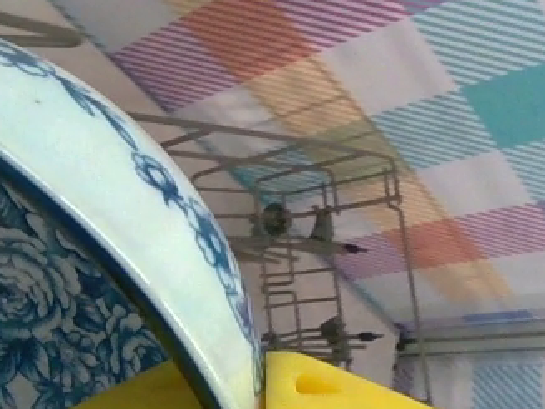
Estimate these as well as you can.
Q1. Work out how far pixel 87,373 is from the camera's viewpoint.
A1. It's roughly 12.7cm from the lens.

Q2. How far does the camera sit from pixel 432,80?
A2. The camera is 55.3cm from pixel 432,80.

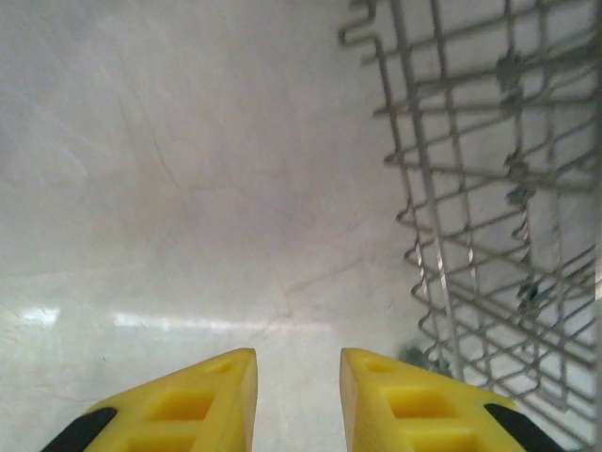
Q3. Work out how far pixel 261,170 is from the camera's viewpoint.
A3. It's roughly 23.7cm from the lens.

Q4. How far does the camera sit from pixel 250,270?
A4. The camera is 24.9cm from pixel 250,270.

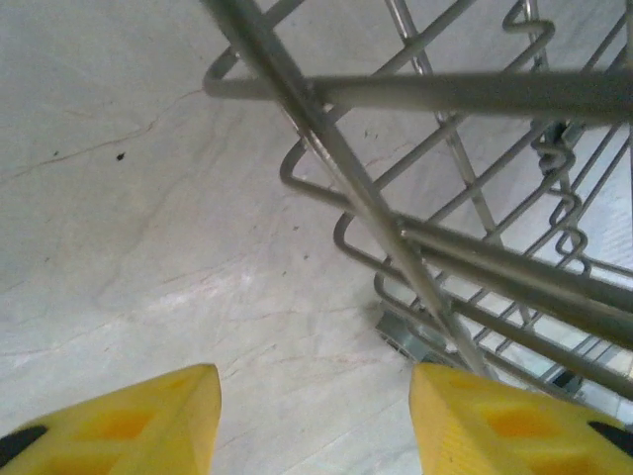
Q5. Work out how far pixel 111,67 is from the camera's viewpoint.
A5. It's roughly 10.5cm from the lens.

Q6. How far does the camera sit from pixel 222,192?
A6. The camera is 13.4cm from pixel 222,192.

